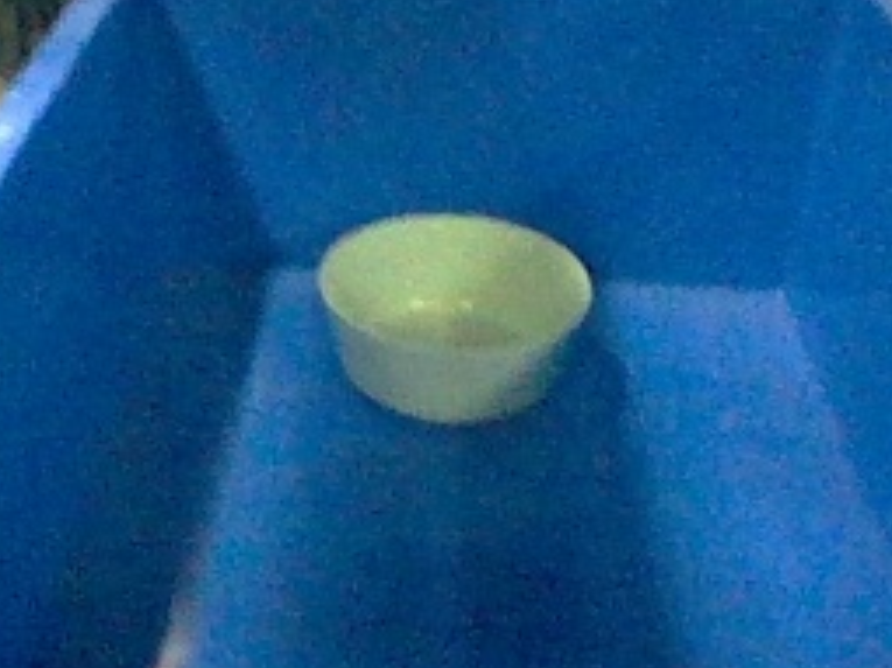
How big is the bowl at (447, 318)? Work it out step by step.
Physical size: about 11.3 cm
Edge pixels: (338, 328), (589, 306)
Size in the image = sqrt((589 - 338)^2 + (328 - 306)^2) = 252 px
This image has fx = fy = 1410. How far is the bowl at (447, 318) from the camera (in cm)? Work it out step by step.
Depth = focal length * physical size / size in the image = 1410 * 11.3 / 252 = 63.2 cm
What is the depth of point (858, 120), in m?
0.612
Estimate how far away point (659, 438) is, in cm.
60.2
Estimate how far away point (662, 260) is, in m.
0.702
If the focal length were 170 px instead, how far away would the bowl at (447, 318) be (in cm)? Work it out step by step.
Depth = focal length * physical size / size in the image = 170 * 11.3 / 252 = 7.6 cm
